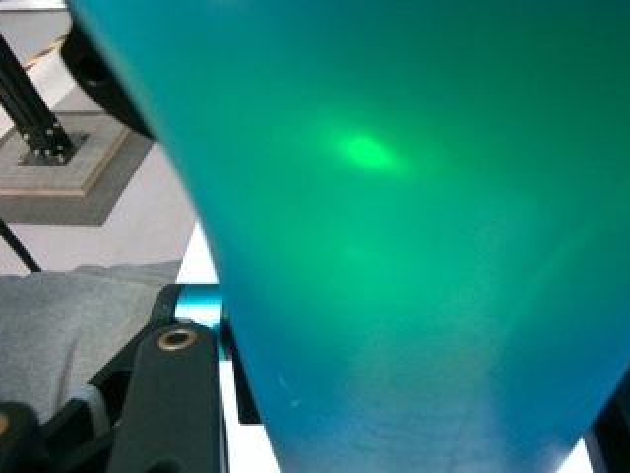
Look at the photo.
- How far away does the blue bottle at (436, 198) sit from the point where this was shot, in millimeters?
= 38
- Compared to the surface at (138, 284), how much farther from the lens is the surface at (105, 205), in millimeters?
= 957
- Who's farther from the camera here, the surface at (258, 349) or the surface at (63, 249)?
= surface at (63, 249)
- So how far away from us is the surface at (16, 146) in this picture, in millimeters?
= 1599
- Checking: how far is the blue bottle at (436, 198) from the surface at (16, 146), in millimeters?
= 1928
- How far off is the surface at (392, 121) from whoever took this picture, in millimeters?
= 36
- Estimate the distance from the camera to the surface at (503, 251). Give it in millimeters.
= 40
